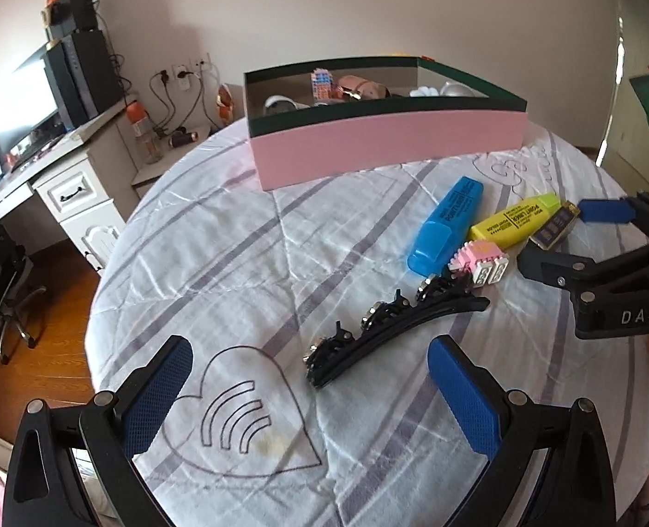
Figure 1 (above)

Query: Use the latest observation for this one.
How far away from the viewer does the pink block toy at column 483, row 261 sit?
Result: Approximately 12.7 centimeters.
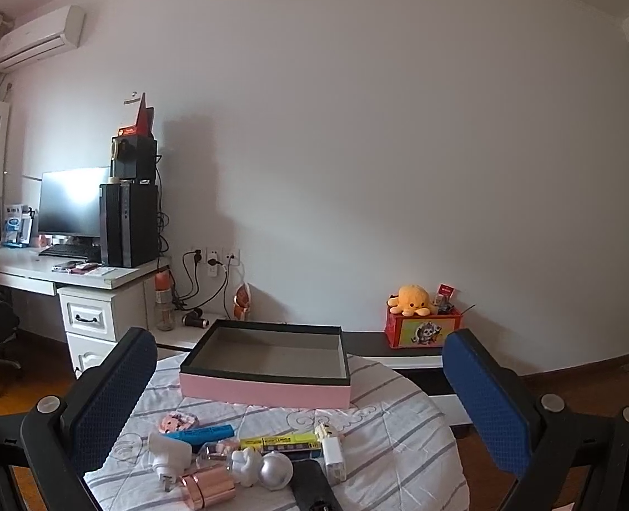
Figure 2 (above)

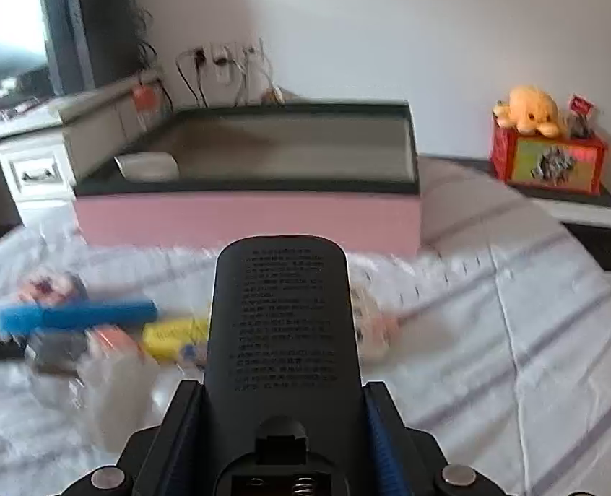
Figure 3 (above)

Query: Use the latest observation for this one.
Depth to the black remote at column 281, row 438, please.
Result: Looks like 9.3 centimeters.
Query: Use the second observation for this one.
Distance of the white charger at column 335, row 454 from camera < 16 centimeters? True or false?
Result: False
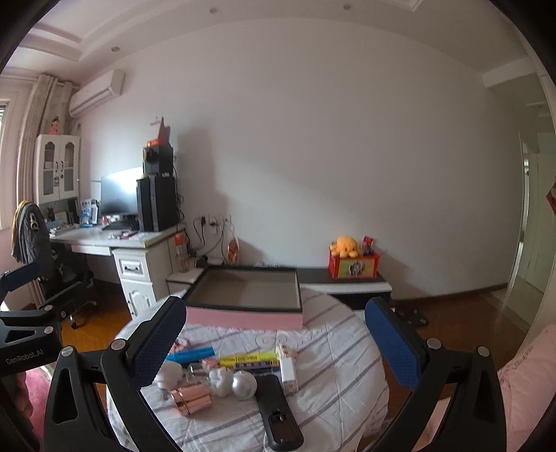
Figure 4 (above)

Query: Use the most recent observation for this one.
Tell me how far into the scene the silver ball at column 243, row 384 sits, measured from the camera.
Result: It's roughly 25.5 centimeters from the lens.
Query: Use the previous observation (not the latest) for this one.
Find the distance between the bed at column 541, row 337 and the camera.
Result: 22.4 centimeters.
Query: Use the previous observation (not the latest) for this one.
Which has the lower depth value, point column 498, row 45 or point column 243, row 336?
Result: Pretty sure it's point column 243, row 336.
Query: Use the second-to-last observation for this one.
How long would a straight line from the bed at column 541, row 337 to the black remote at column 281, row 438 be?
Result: Looks like 19.2 centimeters.
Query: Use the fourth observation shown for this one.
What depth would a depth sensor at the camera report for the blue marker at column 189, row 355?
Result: 31.8 centimeters.
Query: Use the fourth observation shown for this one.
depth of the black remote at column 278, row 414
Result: 22.1 centimeters, roughly.
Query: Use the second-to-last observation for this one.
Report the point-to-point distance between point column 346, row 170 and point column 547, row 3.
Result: Just about 112.1 centimeters.
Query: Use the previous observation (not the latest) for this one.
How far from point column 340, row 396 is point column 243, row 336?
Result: Close to 3.2 centimeters.
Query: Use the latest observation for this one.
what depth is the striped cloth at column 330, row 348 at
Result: That's 37.0 centimeters.
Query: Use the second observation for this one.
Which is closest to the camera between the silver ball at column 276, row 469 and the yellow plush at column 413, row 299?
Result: Going with the silver ball.
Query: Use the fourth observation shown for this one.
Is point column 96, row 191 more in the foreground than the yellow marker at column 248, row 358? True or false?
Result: False
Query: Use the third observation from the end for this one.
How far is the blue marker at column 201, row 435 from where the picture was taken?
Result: Approximately 38.9 centimeters.
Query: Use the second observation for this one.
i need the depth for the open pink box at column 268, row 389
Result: Its depth is about 50.9 centimeters.
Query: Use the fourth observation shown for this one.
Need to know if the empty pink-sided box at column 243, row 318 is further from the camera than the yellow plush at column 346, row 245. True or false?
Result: False
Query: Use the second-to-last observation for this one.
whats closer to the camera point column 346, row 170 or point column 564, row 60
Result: Point column 346, row 170 is closest.
